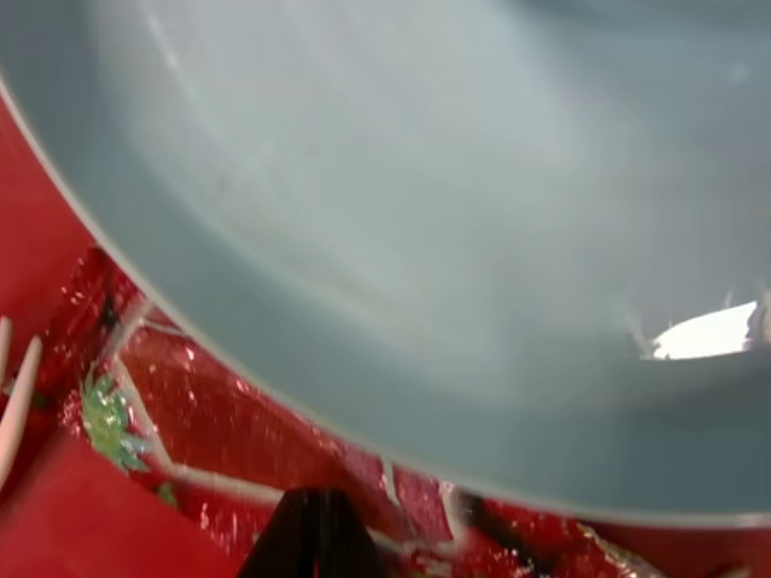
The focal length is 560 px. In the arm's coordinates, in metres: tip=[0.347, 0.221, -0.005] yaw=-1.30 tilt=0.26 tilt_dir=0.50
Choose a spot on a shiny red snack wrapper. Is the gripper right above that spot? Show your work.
Shiny red snack wrapper: at (490, 561)
Where the gripper would land: (314, 509)
Gap right in the image ≈ 0.031 m
Gap up in the image ≈ -0.009 m
Image right, in the arm's axes = (cos(yaw), sin(yaw)) = (cos(-1.30), sin(-1.30)) = (0.267, -0.964)
Image up, in the arm's axes = (-sin(yaw), cos(yaw)) = (0.964, 0.267)
Move = gap right × image right + gap up × image up = 0.031 × (0.267, -0.964) + (-0.009) × (0.964, 0.267) = (0.000, -0.032) m
New position = tip + move = (0.347, 0.221) + (0.000, -0.032) = (0.347, 0.189) m
Distance to move = √(0.000² + (-0.032)²) = 0.032 m
Lined up (within 0.02 m)? 0.032 ≥ 0.02, so no
